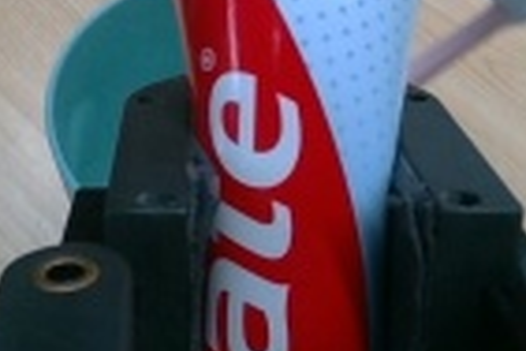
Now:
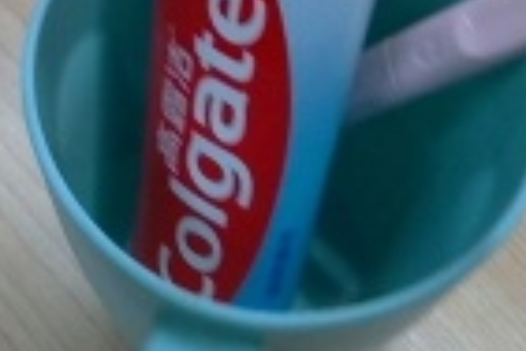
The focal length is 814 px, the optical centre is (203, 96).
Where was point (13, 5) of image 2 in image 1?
[15, 101]
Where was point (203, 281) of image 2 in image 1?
hidden
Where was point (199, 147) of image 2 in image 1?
hidden
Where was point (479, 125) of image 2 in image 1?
hidden
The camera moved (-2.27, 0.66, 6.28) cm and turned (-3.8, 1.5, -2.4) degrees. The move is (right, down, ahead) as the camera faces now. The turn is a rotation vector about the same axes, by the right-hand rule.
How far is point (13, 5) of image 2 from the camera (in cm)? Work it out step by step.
Match in image 1: (15, 101)
Lens distortion: small
Corrected for the turn = (15, 101) rotated by (3.8, -1.5, 2.4) degrees = (-7, 38)
Shift in y = 38 − 5 = 33 px
Pixels from centre = 38 − 96 = -58 px
Depth = (focal length × move down − pixels from centre × move ahead) ÷ shift = (814 × 0.66 − (-58) × 6.28) ÷ 33 = (537.24 − (-364.24)) ÷ 33 = 901.48 ÷ 33 = 27.3 cm
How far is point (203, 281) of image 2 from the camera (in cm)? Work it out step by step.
Match in image 1: hidden, so can't triangulate
Estimated depth ≈ 16.0 cm
